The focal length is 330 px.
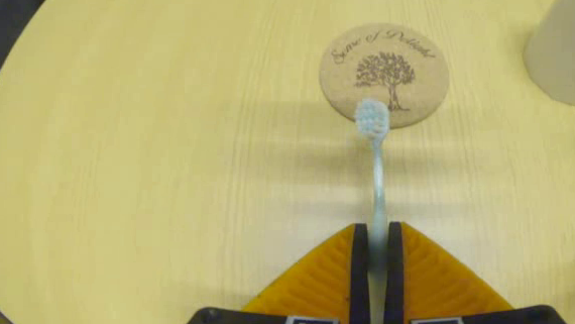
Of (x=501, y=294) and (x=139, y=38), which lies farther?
(x=139, y=38)

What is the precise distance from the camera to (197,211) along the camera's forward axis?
20.8 centimetres

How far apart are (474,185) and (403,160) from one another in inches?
1.94

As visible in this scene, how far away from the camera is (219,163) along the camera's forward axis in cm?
21.5

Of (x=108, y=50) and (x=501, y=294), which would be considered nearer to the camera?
(x=501, y=294)

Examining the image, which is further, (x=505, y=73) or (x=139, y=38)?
(x=139, y=38)

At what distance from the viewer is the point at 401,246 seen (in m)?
0.121

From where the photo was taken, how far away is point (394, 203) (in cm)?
18.3

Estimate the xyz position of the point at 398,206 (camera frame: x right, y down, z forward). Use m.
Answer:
(0.064, 0.032, 0.181)

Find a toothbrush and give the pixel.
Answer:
(375, 165)

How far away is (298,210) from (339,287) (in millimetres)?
97

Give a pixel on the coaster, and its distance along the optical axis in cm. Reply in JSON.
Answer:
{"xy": [384, 74], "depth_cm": 20.7}

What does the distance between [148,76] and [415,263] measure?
255 mm

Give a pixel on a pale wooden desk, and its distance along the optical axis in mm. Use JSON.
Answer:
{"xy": [188, 153], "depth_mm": 222}

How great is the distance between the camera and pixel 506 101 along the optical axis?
7.19 inches

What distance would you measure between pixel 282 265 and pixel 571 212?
19.0 cm

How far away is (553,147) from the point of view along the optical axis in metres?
0.165

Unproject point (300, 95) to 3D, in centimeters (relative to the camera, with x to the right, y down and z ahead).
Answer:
(0.8, -5.2, 21.8)

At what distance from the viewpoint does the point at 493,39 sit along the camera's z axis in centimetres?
19.9

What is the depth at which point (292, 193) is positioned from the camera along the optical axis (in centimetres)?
19.8
